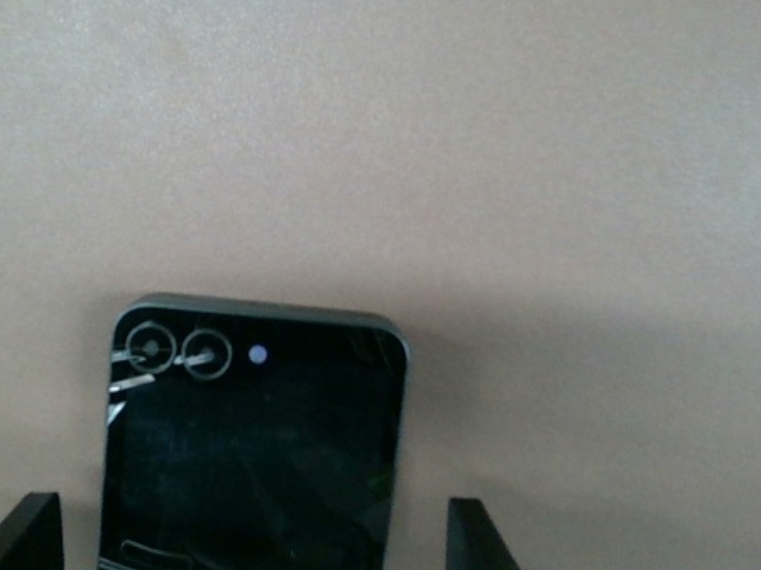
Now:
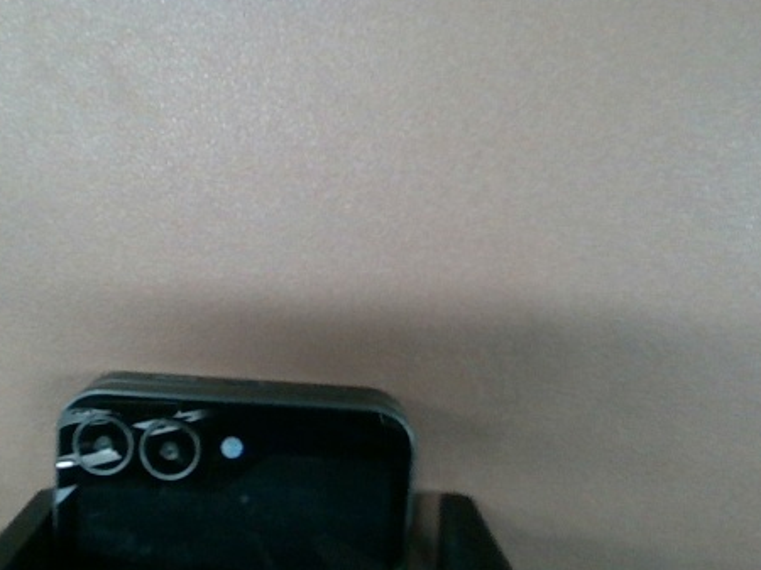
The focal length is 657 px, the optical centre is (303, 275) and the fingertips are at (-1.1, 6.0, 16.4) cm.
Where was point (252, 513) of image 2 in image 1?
[278, 410]
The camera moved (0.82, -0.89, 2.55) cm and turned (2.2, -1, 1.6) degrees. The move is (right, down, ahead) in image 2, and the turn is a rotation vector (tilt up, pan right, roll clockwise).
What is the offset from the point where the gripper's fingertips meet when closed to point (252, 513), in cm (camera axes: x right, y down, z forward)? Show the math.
In image 1: (278, 410)
Lens distortion: small
Without the rotation = (278, 410) rotated by (-2.2, 1, -1.6) degrees = (293, 437)
Shift in y = 437 − 513 = -76 px
Pixels from centre = 437 − 275 = 162 px
Depth = (focal length × move down − pixels from centre × move ahead) / shift = (657 × (-0.89) − 162 × 2.55) / (-76) = (-584.73 − 413.1) / (-76) = -997.83 / (-76) = 13.1 cm
Right of the camera = (x − centre x) × depth / focal length = (252 − 303) × 13.1 / 657 = -1.0 cm
Down from the camera = (y − centre y) × depth / focal length = (513 − 275) × 13.1 / 657 = 4.7 cm
From the fingertips = (right, down, depth) − fingertips = (-1.0, 4.7, 13.1) − (-1.1, 6.0, 16.4) = (0.1, -1.3, -3.3) cm
Between the fingers? maybe
